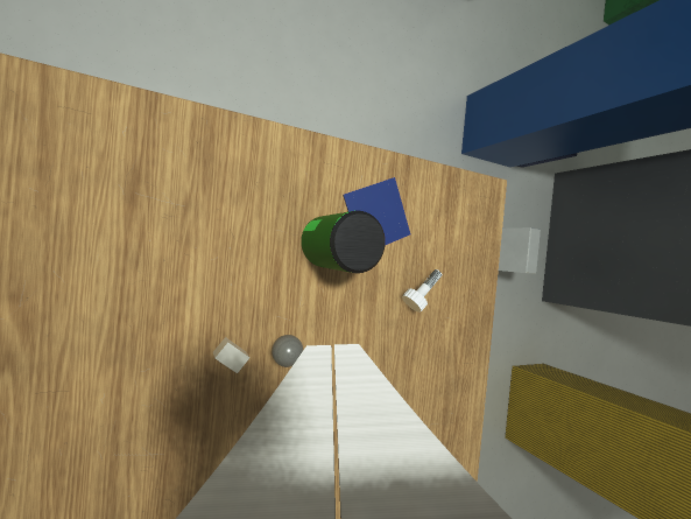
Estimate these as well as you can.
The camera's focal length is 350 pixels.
**Give the depth of the tile at 381,207 relative to the camera.**
541mm

**Give me the range from the camera to the ball at 287,350.**
445mm

**What depth does the camera see the block at 231,355 at?**
429mm

**Estimate how far the bolt at 417,296 lies from the block at 231,355 in the physical scene.**
285mm

**Please report the distance between the lens and the bolt at 417,296.**
540mm

**Any idea how far the tile at 381,207 is from the can at 344,242?**
168mm

**depth of the can at 344,242**
396mm

